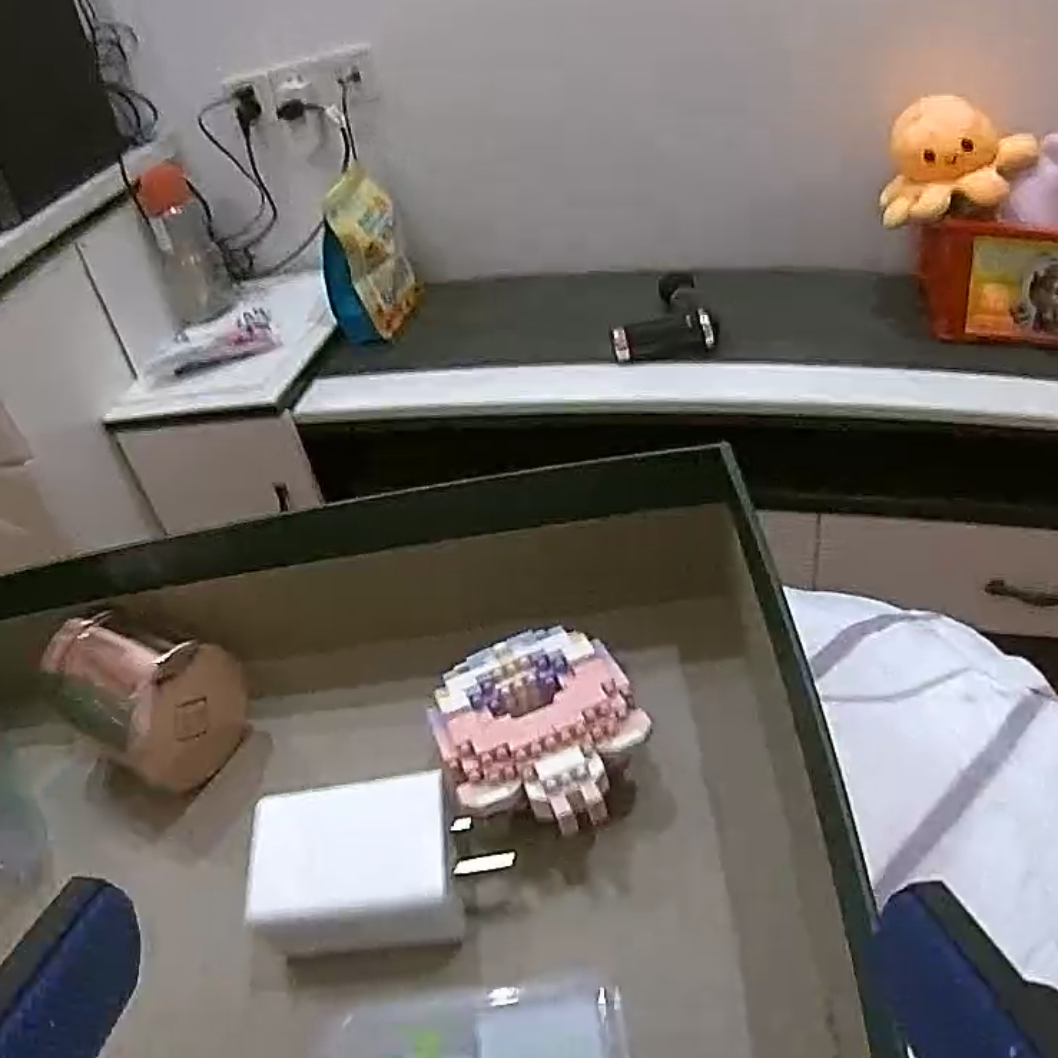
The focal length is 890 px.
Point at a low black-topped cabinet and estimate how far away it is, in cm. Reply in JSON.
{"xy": [806, 347], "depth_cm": 95.2}
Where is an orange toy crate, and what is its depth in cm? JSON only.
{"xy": [1050, 275], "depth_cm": 81.9}
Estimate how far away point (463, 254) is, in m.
1.23
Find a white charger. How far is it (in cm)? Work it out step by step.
Location: (355, 862)
Endpoints: (340, 784), (361, 952)
Apparent size = sqrt((361 - 340)^2 + (952 - 784)^2) = 169 px
Actual size: about 4.2 cm
Depth = focal length * actual size / apparent size = 890 * 4.2 / 169 = 22.1 cm
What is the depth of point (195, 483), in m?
1.18
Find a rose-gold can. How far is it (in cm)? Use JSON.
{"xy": [148, 697], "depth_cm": 23.3}
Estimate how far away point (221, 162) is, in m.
1.18
